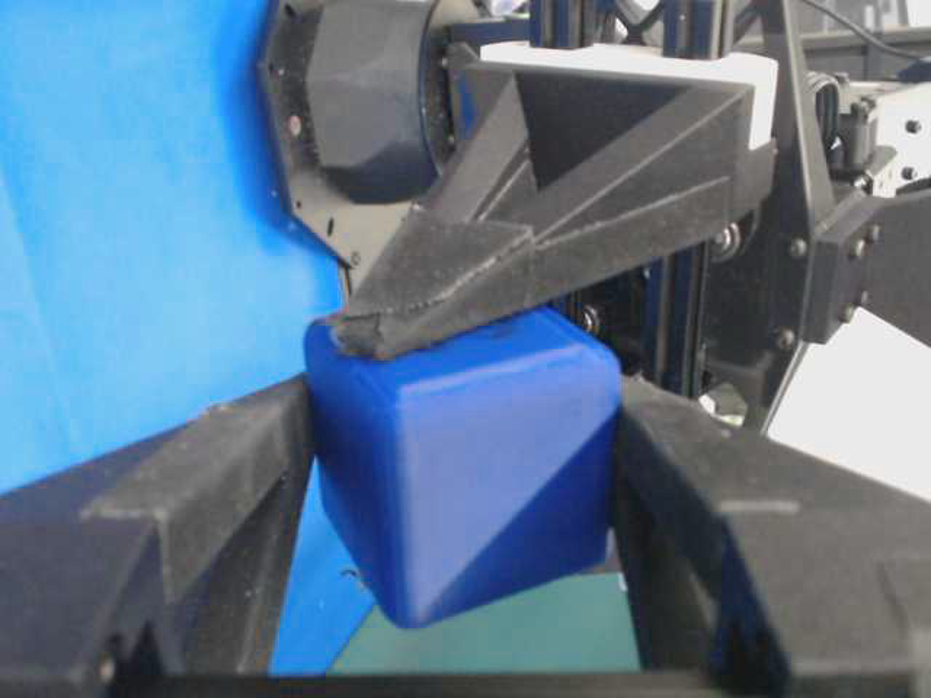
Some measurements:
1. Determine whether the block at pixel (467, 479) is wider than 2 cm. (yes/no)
yes
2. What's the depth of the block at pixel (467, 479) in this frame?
approx. 13.5 cm
